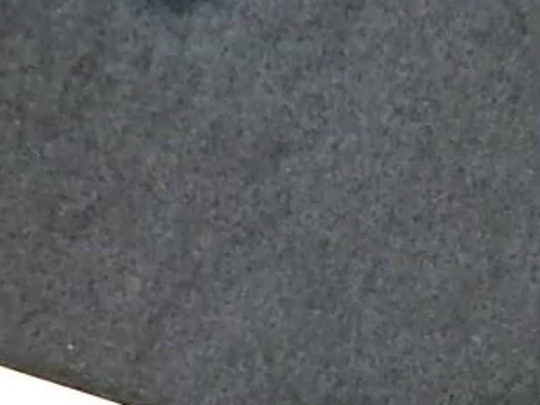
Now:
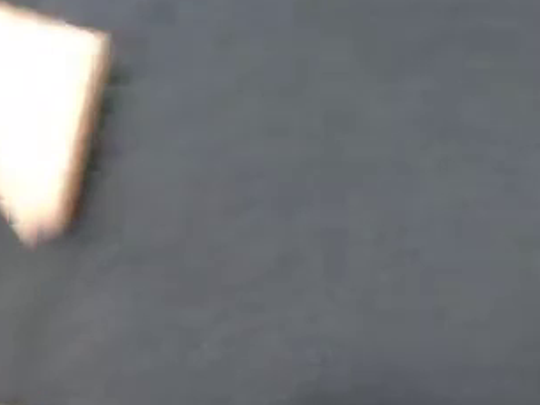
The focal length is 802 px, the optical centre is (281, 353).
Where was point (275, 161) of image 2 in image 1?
[412, 173]
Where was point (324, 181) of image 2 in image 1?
[461, 200]
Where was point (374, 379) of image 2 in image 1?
out of view
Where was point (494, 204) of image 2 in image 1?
out of view
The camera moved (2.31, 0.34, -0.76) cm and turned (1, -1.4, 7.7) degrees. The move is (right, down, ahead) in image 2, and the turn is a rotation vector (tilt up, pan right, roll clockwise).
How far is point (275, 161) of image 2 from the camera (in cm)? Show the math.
Same point in image 1: (412, 173)
Lens distortion: small
Without the rotation = (412, 173) rotated by (-1, 1.4, -7.7) degrees = (407, 170)
Disparity in x = 407 - 275 = 132 px
Pixels from centre = 407 - 281 = 126 px
Depth = (focal length · move right - pixels from centre · move ahead) / disparity = (802 · 2.31 - 126 · (-0.76)) / 132 = (1852.62 - (-95.76)) / 132 = 1948.38 / 132 = 14.8 cm
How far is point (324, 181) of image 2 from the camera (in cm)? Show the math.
Same point in image 1: (461, 200)
Lens distortion: small
Without the rotation = (461, 200) rotated by (-1, 1.4, -7.7) degrees = (460, 190)
Disparity in x = 460 - 324 = 136 px
Pixels from centre = 460 - 281 = 179 px
Depth = (focal length · move right - pixels from centre · move ahead) / disparity = (802 · 2.31 - 179 · (-0.76)) / 136 = (1852.62 - (-136.04)) / 136 = 1988.66 / 136 = 14.6 cm
